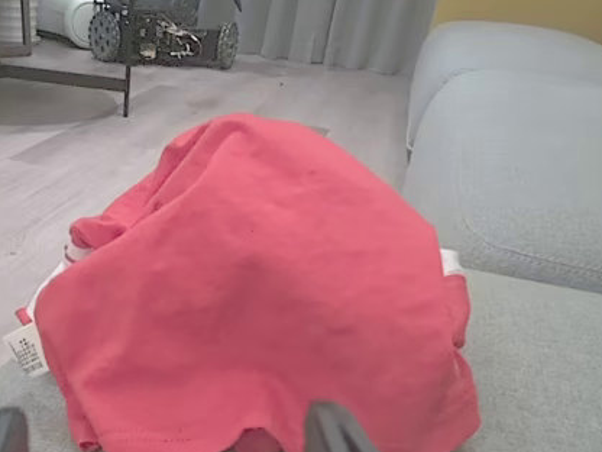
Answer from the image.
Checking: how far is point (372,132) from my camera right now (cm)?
About 267 cm.
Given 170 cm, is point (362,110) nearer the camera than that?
No.
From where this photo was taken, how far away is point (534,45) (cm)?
About 223 cm.
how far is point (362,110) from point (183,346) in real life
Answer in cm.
About 275 cm.
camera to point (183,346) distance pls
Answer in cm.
About 29 cm.
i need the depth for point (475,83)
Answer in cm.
About 152 cm.
